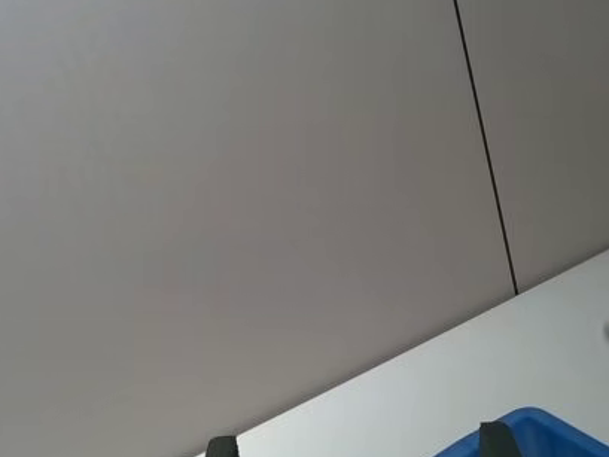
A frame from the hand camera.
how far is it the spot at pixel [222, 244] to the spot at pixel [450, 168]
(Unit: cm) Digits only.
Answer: 25.3
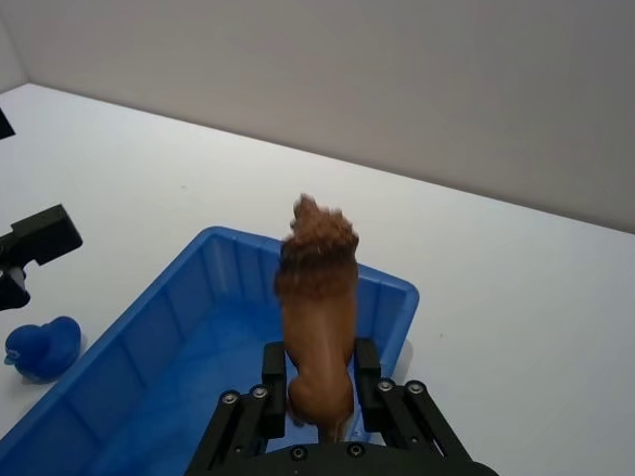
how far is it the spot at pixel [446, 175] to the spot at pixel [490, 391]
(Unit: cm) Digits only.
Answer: 27.8
